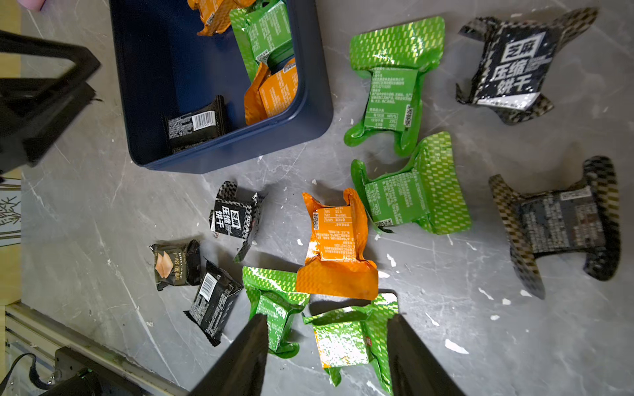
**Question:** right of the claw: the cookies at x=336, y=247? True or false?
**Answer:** True.

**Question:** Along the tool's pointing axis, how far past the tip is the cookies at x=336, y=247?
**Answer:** ~85 millimeters.

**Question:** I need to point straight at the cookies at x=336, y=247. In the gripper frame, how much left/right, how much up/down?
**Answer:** Right by 11 millimeters / down by 27 millimeters.

